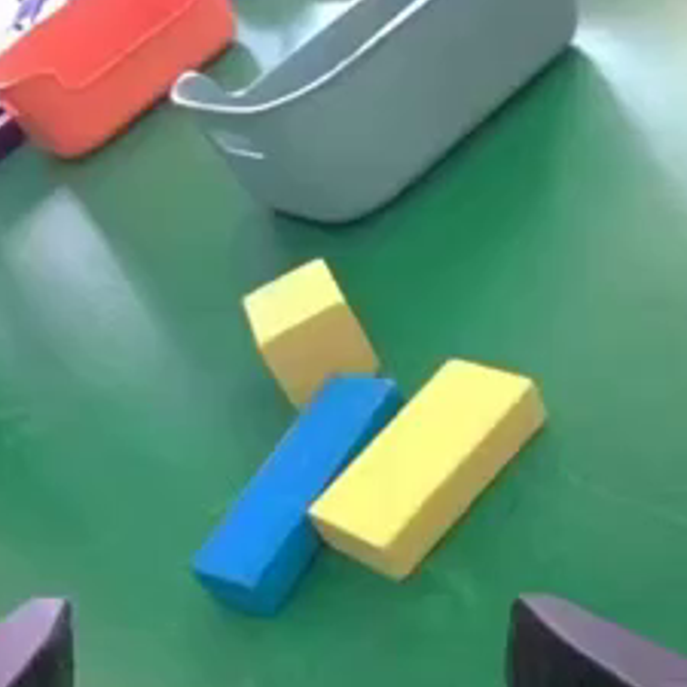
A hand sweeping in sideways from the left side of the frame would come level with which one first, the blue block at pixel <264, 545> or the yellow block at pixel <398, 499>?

The blue block

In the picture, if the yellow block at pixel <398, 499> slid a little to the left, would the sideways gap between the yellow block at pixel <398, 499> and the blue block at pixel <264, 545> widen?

No

